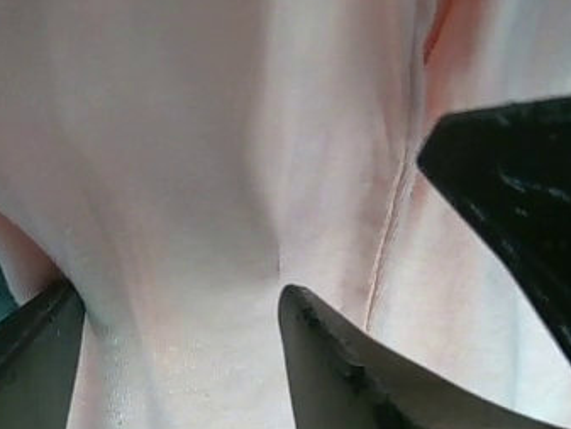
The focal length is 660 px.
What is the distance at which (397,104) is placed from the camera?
14.8 cm

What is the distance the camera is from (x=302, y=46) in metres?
0.132

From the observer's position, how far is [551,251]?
0.110 meters

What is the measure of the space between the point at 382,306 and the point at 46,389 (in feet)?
0.325

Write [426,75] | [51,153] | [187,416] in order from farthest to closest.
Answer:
[187,416], [426,75], [51,153]

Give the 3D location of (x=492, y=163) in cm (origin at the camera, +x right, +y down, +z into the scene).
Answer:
(3.4, -0.9, 11.7)

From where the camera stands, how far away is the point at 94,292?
14.1 centimetres

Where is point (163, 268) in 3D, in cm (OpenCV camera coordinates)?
(-2.8, 1.2, 14.7)

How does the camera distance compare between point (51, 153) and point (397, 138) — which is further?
point (397, 138)

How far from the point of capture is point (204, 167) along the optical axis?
13.4 centimetres

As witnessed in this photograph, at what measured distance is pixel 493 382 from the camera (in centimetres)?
21.3

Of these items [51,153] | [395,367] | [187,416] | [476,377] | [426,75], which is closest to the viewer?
[395,367]

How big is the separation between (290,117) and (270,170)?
0.039 feet

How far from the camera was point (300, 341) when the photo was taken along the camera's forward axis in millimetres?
118

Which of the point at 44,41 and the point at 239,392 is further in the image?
the point at 239,392

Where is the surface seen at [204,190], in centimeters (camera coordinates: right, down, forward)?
(-1.7, -0.5, 13.8)

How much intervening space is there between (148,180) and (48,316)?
3.6 cm

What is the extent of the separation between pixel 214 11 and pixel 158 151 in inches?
1.15

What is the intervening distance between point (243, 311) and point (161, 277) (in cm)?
2.4

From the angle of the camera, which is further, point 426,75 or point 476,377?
point 476,377

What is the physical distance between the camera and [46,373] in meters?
0.105

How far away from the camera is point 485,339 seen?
0.657 feet

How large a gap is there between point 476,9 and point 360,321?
0.268 ft
